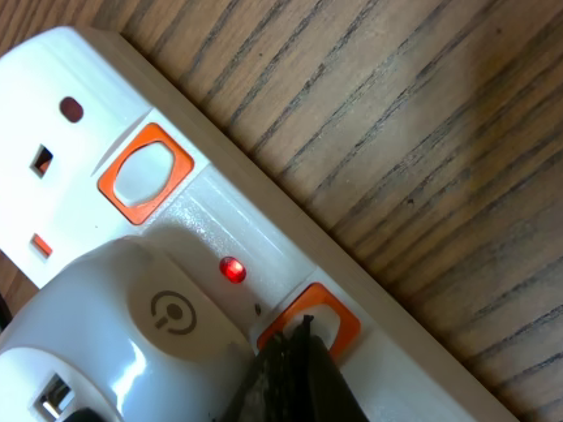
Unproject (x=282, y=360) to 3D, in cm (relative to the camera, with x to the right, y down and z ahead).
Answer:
(0.0, 2.7, 7.9)

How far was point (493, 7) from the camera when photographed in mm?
87

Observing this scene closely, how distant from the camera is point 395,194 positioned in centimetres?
10.6

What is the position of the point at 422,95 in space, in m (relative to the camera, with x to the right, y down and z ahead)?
(0.033, -0.027, 0.098)

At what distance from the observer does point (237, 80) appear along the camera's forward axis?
11.2 centimetres

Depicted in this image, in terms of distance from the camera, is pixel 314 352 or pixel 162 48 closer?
pixel 314 352

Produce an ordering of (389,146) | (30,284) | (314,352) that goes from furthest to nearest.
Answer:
(30,284) > (389,146) > (314,352)

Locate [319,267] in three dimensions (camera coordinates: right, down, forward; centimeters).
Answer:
(0.9, 1.3, 9.9)

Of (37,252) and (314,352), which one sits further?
(37,252)

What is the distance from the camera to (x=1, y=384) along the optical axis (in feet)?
0.275

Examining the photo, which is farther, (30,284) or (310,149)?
(30,284)

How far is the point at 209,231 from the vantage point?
0.327ft

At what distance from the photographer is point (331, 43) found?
0.102m

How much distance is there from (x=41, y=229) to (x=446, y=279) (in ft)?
0.355

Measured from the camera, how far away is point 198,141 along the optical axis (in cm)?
10.3

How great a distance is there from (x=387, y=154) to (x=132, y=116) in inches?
2.46

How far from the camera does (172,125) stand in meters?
0.101

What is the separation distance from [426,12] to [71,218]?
0.327 ft

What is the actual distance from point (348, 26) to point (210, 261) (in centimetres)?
6.5

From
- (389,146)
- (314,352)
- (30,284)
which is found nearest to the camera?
(314,352)

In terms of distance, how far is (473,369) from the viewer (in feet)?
0.369

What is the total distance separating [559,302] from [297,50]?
8.9 cm

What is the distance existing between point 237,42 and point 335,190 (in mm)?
46
